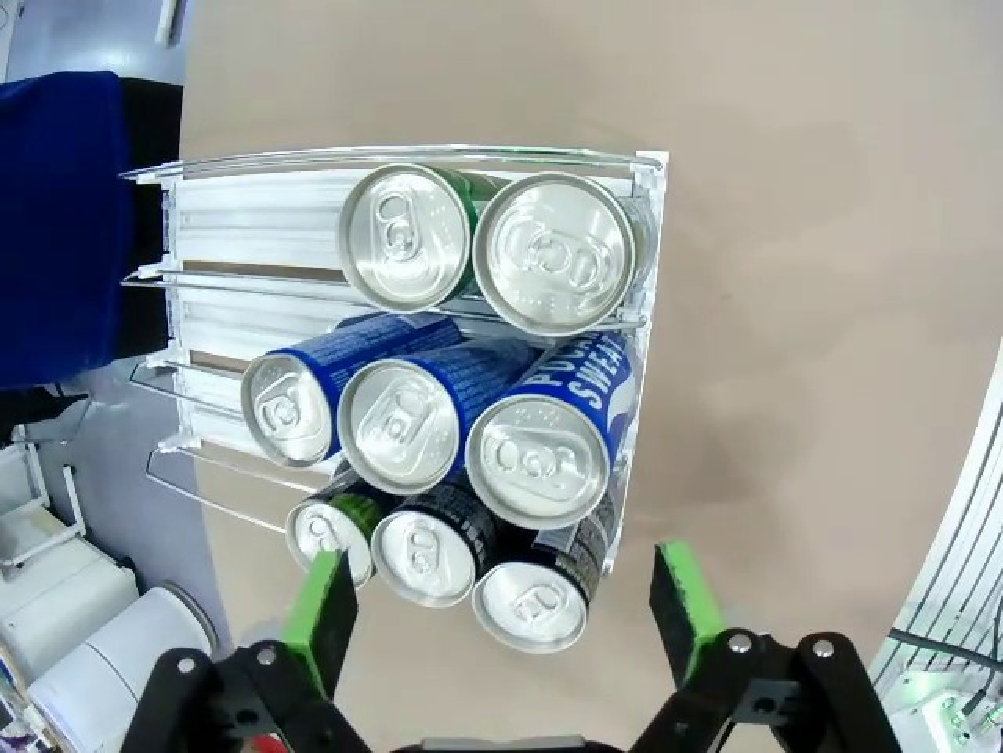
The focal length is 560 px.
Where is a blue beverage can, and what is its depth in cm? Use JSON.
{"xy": [544, 446], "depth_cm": 19.3}
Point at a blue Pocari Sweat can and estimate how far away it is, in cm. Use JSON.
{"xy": [409, 408], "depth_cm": 20.3}
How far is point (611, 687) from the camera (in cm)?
40.3
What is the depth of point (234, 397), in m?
0.414
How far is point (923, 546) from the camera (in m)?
0.295
